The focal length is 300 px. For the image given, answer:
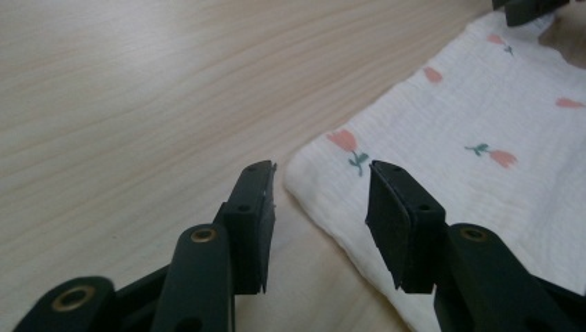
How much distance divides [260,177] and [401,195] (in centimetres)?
4.1

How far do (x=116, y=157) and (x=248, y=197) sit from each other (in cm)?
9.0

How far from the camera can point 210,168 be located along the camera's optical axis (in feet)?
0.469

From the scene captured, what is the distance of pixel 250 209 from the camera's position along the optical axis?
0.243 feet

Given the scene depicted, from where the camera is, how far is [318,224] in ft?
0.455

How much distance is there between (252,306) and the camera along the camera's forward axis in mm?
116

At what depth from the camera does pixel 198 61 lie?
0.177m

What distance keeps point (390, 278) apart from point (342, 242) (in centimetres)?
2.6

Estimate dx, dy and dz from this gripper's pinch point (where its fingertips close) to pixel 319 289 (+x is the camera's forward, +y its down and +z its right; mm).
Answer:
(11, 44, 1)

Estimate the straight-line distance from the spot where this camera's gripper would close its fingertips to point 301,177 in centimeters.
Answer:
3.7

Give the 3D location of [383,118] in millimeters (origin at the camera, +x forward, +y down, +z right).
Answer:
(182, -29, 55)

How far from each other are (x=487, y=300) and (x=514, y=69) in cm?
25.9

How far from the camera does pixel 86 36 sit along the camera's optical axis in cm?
17.1

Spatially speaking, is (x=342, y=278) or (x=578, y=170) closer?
(x=342, y=278)

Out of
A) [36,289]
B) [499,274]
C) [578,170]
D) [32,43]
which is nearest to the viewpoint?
[499,274]

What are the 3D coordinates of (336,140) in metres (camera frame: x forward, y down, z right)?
(0.166, -0.014, 0.024)

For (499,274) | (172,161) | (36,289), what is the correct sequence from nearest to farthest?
(499,274), (36,289), (172,161)

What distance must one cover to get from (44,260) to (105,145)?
0.053 m

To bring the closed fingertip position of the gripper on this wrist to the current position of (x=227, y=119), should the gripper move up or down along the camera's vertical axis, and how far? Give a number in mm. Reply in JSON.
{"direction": "up", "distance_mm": 32}

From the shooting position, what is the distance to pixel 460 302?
65 millimetres

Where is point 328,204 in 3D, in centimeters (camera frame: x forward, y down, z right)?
(14.5, 1.8, 1.7)

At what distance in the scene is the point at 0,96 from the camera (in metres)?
0.141

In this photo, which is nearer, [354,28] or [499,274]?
[499,274]

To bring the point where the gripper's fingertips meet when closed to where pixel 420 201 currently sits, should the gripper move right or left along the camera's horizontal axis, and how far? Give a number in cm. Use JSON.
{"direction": "right", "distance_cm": 2.3}

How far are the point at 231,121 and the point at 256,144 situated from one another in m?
0.019

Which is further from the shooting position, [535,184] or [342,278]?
[535,184]

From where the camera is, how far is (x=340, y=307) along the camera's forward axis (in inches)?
4.80
